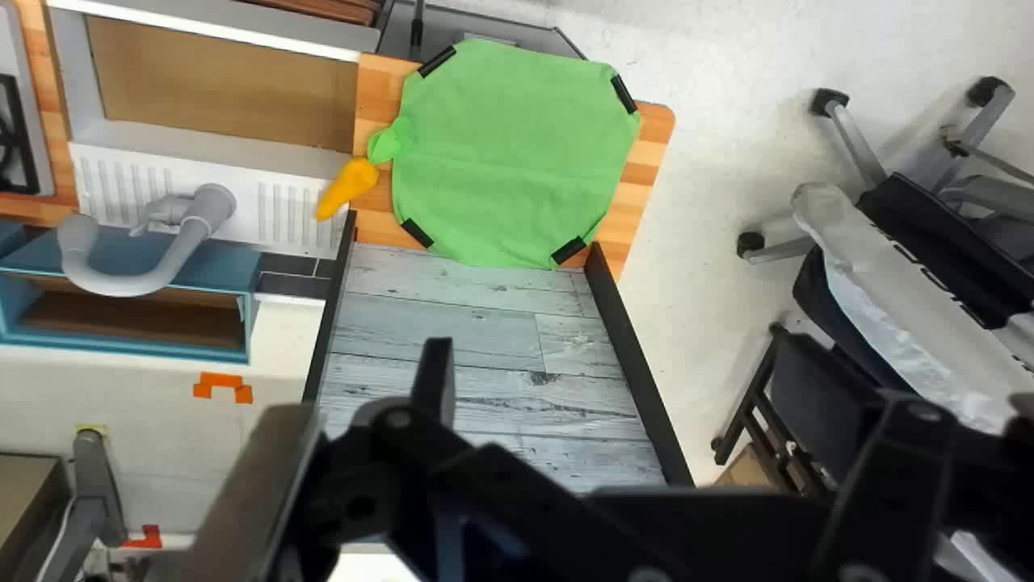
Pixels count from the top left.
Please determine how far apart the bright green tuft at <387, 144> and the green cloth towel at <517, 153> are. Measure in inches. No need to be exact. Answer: 6 in
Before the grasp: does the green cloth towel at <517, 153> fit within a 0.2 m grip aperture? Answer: Nope
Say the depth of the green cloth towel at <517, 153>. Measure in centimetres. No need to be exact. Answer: The camera is 76 cm from the green cloth towel at <517, 153>.
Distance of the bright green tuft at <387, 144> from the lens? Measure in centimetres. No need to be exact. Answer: That's 74 cm.
